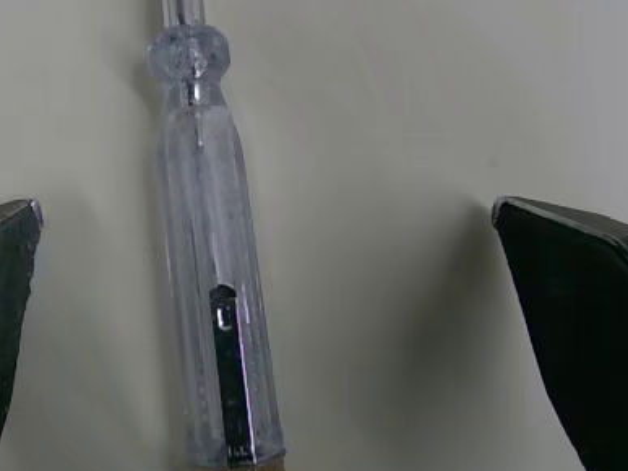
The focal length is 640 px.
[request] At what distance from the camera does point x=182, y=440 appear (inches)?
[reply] 3.8 in
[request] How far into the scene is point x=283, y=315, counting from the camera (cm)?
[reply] 10.1 cm
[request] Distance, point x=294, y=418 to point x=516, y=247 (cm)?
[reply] 4.2 cm
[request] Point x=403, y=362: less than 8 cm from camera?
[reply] no
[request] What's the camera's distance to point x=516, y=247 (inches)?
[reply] 3.8 in
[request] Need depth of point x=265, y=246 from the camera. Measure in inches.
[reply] 4.0 in
